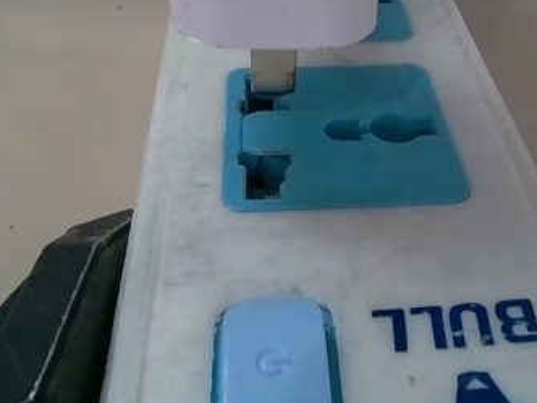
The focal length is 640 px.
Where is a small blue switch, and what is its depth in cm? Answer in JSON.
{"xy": [270, 356], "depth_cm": 6.7}
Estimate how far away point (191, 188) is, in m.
0.083
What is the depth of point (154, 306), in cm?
7.0
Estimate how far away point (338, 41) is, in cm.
7.9
